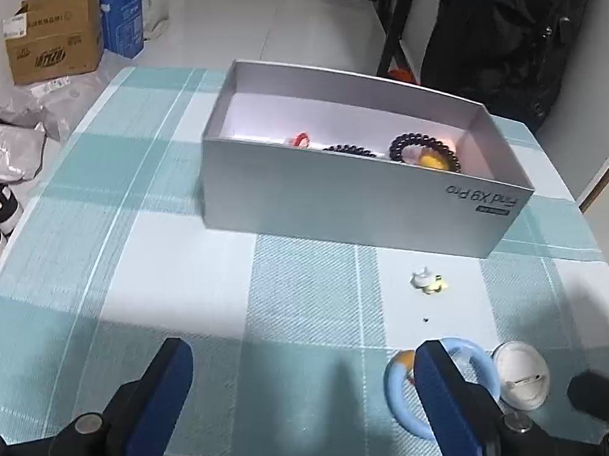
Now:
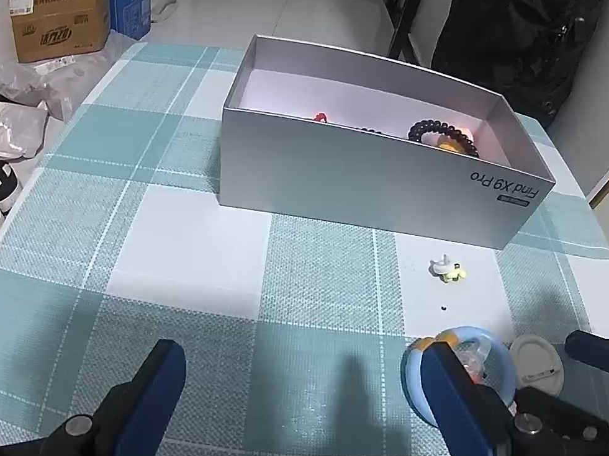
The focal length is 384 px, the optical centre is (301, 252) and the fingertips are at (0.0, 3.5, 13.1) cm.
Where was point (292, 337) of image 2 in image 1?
[276, 354]
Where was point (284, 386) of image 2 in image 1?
[270, 400]
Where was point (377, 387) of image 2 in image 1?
[360, 399]
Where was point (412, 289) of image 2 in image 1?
[393, 302]
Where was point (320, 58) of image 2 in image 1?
[301, 79]
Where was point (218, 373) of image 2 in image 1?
[207, 390]
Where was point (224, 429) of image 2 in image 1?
[213, 441]
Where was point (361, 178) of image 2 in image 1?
[339, 198]
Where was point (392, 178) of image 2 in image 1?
[370, 196]
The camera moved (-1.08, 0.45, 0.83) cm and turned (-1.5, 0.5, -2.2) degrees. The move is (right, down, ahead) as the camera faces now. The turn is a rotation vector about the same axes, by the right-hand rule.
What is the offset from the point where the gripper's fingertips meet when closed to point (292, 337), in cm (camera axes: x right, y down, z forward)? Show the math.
In image 1: (276, 354)
Lens distortion: small
With the camera's turn undone = (276, 354) rotated by (1.5, -0.5, 2.2) degrees = (269, 342)
Disparity in x = 269 - 292 = -23 px
Pixels from centre = 269 - 301 = -32 px
Depth = (focal length * move right - pixels from centre * move ahead) / disparity = (384 * (-1.08) - (-32) * 0.83) / (-23) = (-414.72 - (-26.56)) / (-23) = -388.16 / (-23) = 16.9 cm
Right of the camera = (x - centre x) * depth / focal length = (292 - 301) * 16.9 / 384 = -0.4 cm
Down from the camera = (y - centre y) * depth / focal length = (337 - 252) * 16.9 / 384 = 3.7 cm
Offset = (right, down, depth) - fingertips = (-0.4, 3.7, 16.9) - (0.0, 3.5, 13.1) = (-0.4, 0.2, 3.8) cm
Between the fingers? no
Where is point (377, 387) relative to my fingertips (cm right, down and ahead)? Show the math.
In image 1: (360, 399)
Lens distortion: too large to triangulate
Estimated depth ~ 16.1 cm
Right of the camera ~ 3.4 cm
Down from the camera ~ 6.0 cm
Offset = (right, down, depth) - fingertips = (3.4, 6.0, 16.1) - (0.0, 3.5, 13.1) = (3.4, 2.5, 3.0) cm
Between the fingers? no
